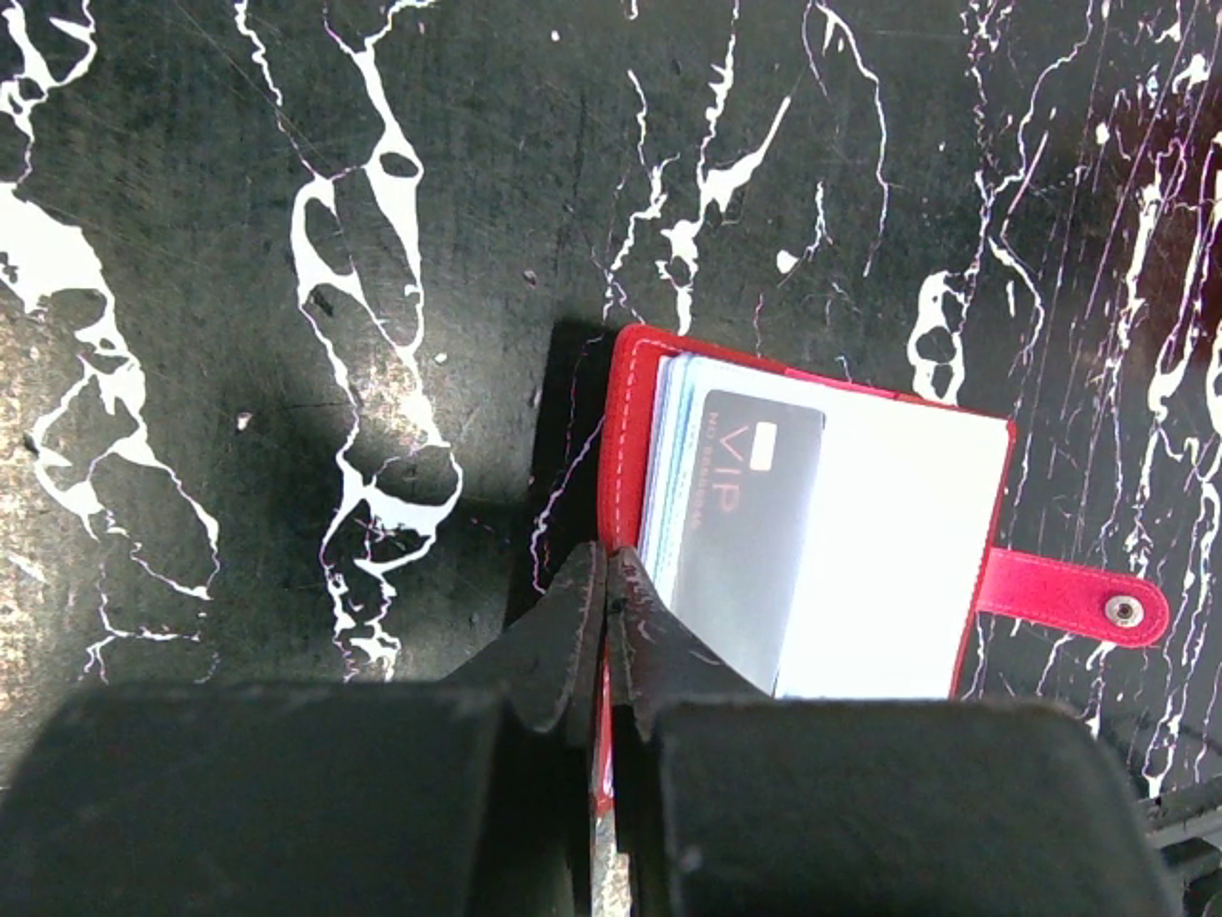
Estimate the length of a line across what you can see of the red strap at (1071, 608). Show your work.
True size ≈ 2.2 cm
Opposite edges: (1067, 631), (1081, 566)
Apparent size = √((1081 − 1067)² + (631 − 566)²) = 66 px
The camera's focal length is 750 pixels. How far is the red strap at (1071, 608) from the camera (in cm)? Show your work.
Distance = focal length × true size ÷ apparent size = 750 × 2.2 ÷ 66 = 25.0 cm
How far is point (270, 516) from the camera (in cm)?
14.3
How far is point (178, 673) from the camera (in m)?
0.140
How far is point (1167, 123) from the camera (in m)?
0.253
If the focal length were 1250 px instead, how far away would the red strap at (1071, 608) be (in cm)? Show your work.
Distance = focal length × true size ÷ apparent size = 1250 × 2.2 ÷ 66 = 41.7 cm
